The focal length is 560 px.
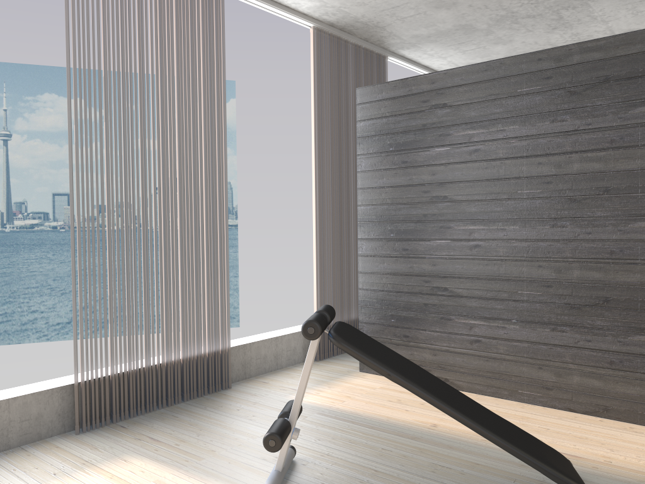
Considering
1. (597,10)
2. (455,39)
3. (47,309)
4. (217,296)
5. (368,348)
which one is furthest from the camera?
(47,309)

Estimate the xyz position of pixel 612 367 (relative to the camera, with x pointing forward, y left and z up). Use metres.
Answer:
(3.14, -1.63, -0.70)

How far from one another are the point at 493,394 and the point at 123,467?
2249 millimetres

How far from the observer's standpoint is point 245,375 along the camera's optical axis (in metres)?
4.07

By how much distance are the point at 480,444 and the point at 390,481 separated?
64 cm

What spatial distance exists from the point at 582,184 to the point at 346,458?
201cm

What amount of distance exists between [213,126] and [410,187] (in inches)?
55.9

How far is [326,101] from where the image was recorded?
4.65 meters

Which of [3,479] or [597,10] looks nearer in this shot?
[3,479]

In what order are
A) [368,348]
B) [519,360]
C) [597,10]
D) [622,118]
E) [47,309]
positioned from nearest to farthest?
[368,348]
[622,118]
[519,360]
[597,10]
[47,309]

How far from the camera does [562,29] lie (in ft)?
15.7

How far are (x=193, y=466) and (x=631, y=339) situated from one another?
2402 mm

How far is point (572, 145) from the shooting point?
323 cm

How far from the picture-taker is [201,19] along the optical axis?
3685 mm

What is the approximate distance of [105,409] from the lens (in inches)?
127

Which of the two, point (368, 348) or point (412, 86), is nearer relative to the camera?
point (368, 348)

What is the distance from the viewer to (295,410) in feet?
7.82

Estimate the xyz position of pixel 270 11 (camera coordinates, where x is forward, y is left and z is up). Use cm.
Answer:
(419, 39, 173)

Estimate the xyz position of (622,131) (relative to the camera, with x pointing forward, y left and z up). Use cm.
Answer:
(307, -165, 61)

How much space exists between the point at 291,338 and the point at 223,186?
54.4 inches

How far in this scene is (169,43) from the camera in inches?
136

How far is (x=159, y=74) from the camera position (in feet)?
11.4
